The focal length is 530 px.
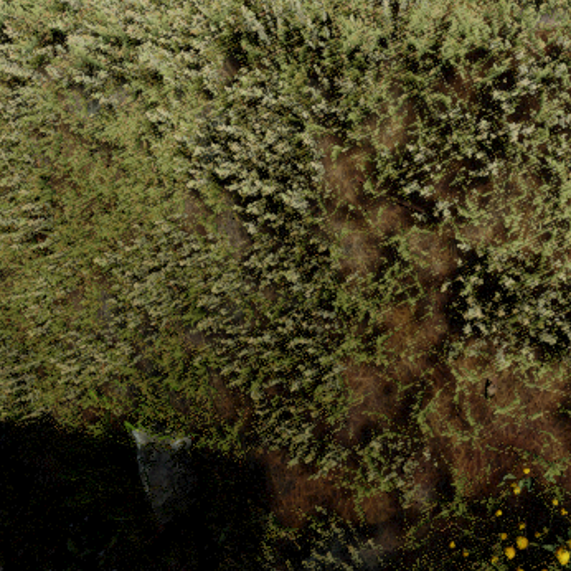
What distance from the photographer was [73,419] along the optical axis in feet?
10.9

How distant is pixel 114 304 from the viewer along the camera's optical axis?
3.16m

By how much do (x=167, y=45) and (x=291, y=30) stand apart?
0.64 metres

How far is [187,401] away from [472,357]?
157 cm

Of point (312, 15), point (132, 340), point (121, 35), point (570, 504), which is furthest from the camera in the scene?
point (132, 340)

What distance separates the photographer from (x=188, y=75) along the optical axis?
2618mm

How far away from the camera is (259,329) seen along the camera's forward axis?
282cm

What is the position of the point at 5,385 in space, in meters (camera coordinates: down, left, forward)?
(0.58, 1.58, 3.34)

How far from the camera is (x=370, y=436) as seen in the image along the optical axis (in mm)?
2539

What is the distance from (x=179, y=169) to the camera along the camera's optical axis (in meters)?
2.74

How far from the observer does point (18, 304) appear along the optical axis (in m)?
3.38

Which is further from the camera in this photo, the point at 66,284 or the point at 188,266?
the point at 66,284

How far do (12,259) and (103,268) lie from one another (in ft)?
2.14

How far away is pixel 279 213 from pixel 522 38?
1.36m

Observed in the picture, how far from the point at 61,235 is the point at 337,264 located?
5.59ft

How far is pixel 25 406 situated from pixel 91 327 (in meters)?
0.77

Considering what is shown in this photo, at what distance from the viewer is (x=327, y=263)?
2.64 meters

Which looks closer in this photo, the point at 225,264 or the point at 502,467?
the point at 502,467

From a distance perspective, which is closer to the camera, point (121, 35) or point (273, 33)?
point (273, 33)

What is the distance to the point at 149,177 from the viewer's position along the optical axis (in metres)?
2.84

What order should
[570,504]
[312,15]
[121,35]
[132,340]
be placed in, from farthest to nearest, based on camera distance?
[132,340] → [121,35] → [312,15] → [570,504]

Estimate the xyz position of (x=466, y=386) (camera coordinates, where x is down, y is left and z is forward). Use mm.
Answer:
(475, -849, 2366)

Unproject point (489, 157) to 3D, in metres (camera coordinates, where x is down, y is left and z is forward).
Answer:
(-0.59, -0.94, 2.32)
